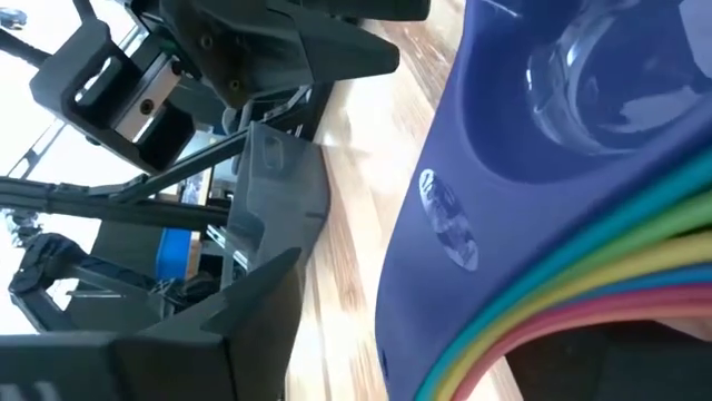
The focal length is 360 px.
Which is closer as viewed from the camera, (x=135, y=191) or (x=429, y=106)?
(x=429, y=106)

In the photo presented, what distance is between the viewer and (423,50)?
19.9 cm

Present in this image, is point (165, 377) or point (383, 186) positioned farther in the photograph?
point (383, 186)

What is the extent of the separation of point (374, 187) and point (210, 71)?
118mm

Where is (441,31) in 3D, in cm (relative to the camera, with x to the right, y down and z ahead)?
(4.4, -8.8, 18.5)

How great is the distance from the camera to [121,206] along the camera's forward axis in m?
0.492

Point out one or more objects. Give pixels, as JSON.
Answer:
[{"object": "dark blue handle", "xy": [446, 223]}]

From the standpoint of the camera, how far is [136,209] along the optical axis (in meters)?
0.499

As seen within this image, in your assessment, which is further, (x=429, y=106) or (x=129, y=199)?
(x=129, y=199)

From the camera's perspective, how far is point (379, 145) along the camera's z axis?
233mm

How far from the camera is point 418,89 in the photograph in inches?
7.82

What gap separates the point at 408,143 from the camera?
0.658 ft

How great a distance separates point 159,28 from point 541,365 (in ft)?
0.593

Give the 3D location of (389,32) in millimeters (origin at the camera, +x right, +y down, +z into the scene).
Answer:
(22, -113, 240)

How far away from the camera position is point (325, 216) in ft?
1.015

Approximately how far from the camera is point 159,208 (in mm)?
509

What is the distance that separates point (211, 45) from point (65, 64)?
0.067 meters
